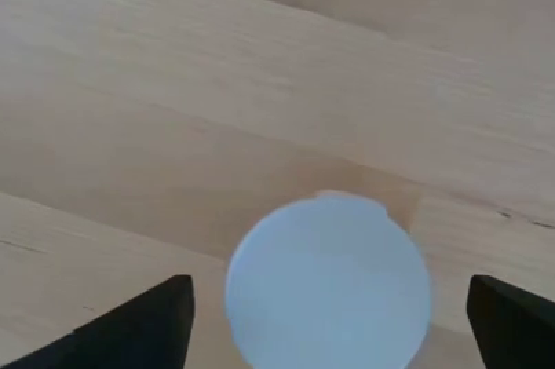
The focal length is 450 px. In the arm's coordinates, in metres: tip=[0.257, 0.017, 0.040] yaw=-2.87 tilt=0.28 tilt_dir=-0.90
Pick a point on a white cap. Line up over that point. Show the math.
White cap: pixel (327, 295)
Where the gripper would land: (338, 288)
Offset right in the image ≈ -0.002 m
Offset up in the image ≈ 0.001 m
Image right, in the arm's axes = (cos(yaw), sin(yaw)) = (cos(-2.87), sin(-2.87)) = (-0.963, -0.268)
Image up, in the arm's axes = (-sin(yaw), cos(yaw)) = (0.268, -0.963)
Move = offset right × image right + offset up × image up = -0.002 × (-0.963, -0.268) + 0.001 × (0.268, -0.963) = (0.002, 0.000) m
Target = tip + move = (0.257, 0.017) + (0.002, 0.000) = (0.259, 0.017) m
Distance to move = √(0.002² + 0.000²) = 0.002 m
Already lined up (within 0.02 m)? 0.002 < 0.02, so yes
